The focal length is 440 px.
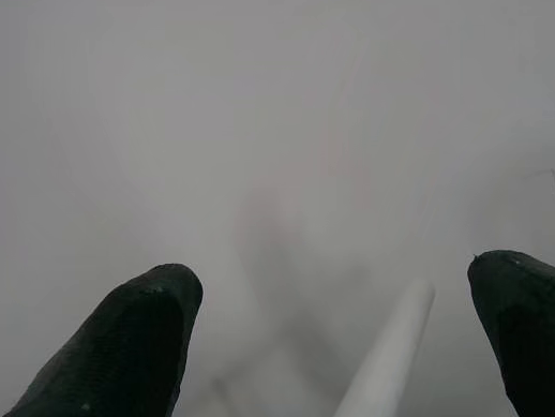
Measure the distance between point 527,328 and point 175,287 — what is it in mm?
65

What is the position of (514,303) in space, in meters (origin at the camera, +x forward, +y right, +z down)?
(0.075, 0.043, 0.017)

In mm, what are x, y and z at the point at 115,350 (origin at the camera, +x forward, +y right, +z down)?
(68, -25, 22)

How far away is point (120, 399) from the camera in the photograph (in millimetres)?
65

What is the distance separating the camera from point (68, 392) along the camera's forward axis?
0.201 feet

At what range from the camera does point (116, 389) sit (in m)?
0.065

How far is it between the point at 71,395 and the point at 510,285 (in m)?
0.076

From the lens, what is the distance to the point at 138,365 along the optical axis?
70mm

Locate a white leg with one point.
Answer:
(371,400)

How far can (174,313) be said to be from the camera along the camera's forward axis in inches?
3.19

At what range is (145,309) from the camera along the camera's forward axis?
0.076 metres

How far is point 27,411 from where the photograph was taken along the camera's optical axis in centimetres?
5.8

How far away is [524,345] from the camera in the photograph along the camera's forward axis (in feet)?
0.233
